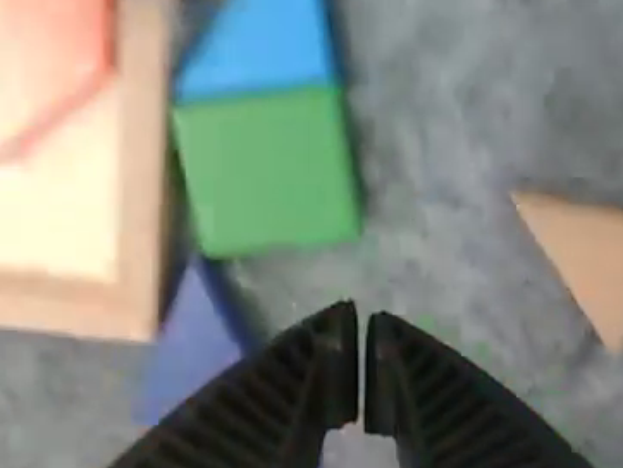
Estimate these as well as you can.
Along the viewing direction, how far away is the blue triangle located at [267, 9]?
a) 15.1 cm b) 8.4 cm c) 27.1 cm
a) 15.1 cm
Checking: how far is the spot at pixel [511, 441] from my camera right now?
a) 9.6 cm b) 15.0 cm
a) 9.6 cm
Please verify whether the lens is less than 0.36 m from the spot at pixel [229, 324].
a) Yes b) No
a) Yes
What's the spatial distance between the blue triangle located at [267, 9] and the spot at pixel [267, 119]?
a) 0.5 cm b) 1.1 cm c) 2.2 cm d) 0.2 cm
c) 2.2 cm
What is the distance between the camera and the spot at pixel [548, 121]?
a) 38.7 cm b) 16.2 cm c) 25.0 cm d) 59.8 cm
b) 16.2 cm
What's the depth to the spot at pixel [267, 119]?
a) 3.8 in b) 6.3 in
b) 6.3 in
